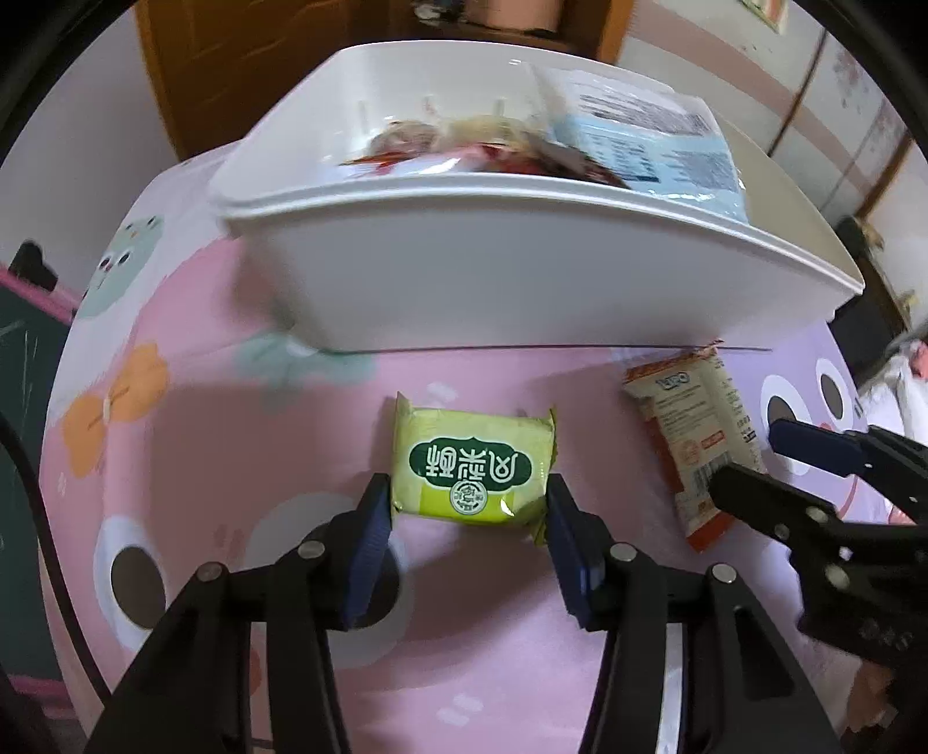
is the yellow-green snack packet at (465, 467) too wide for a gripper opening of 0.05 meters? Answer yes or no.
No.
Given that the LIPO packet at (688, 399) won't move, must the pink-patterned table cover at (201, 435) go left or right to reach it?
Right.
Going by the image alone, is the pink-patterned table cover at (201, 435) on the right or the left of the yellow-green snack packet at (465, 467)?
Left.
